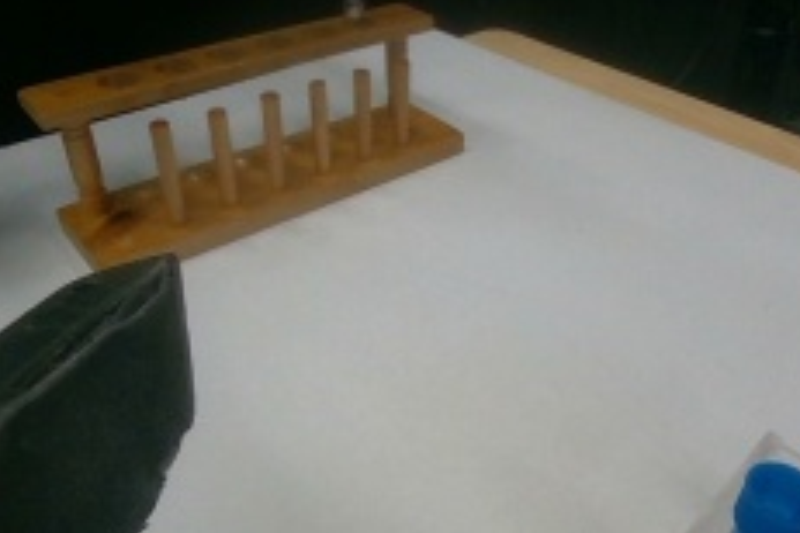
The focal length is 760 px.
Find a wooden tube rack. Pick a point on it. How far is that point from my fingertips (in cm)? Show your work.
Where the fingertips would meet: at (536, 285), depth ≈ 11.2 cm
Wooden tube rack: at (209, 202), depth ≈ 41.9 cm
Ahead = object depth - fingertip depth = 41.9 - 11.2 = 30.7 cm
Right of the fingertips ≈ -15.7 cm
Down from the fingertips ≈ -2.8 cm
Distance = sqrt(ahead^2 + right^2 + down^2) = sqrt(30.7^2 + (-15.7)^2 + (-2.8)^2) = 34.6 cm
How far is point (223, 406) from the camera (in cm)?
31.7
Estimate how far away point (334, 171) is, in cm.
45.2
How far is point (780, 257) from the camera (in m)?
0.422
